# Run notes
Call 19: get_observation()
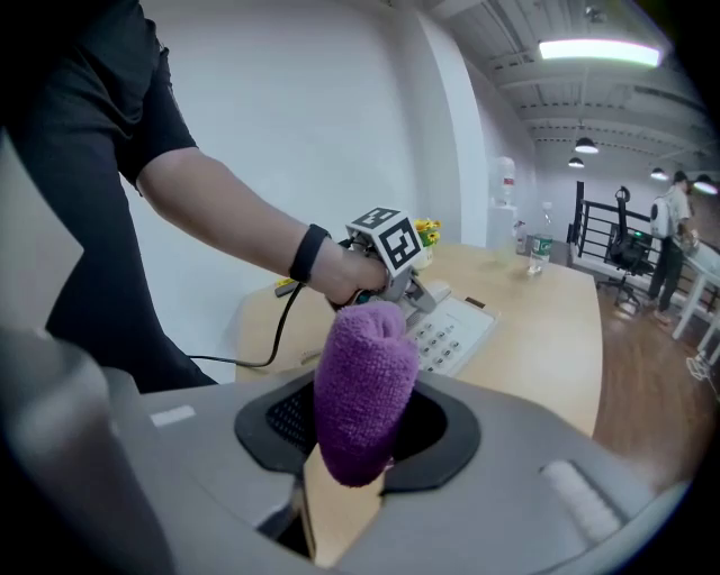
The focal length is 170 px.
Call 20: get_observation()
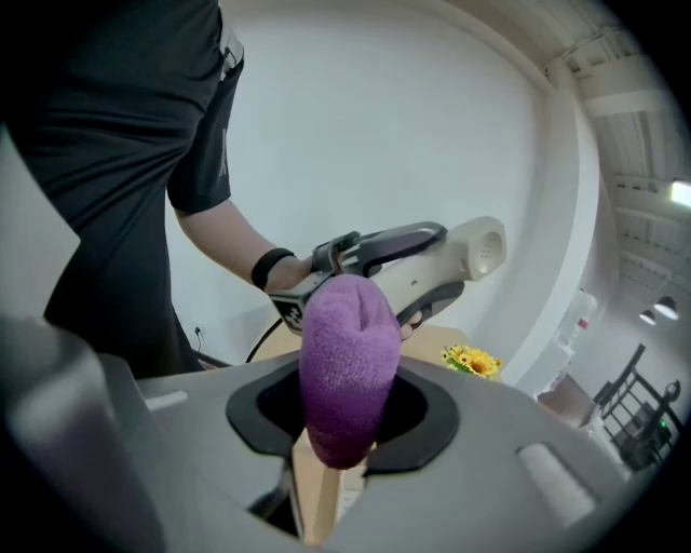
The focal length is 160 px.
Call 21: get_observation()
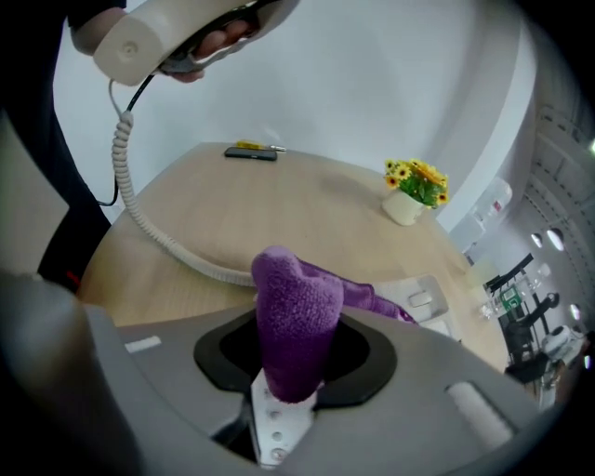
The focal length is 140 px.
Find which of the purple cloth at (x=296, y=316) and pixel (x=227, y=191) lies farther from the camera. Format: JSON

{"result": "pixel (x=227, y=191)"}

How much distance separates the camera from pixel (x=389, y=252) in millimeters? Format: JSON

{"result_mm": 251}

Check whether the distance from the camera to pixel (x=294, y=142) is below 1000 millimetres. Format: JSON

{"result": true}

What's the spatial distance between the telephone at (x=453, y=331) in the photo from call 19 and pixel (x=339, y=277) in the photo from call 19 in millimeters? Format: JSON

{"result_mm": 208}

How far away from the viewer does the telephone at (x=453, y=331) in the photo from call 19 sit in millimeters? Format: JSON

{"result_mm": 258}

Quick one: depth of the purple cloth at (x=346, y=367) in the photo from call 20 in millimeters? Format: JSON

{"result_mm": 69}

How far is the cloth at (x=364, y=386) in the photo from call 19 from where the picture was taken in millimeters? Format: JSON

{"result_mm": 65}

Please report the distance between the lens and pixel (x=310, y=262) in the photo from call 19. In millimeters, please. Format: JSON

{"result_mm": 191}

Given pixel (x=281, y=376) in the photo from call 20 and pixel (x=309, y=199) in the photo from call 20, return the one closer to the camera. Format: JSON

{"result": "pixel (x=281, y=376) in the photo from call 20"}

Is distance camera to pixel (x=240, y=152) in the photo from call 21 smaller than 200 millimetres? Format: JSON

{"result": false}

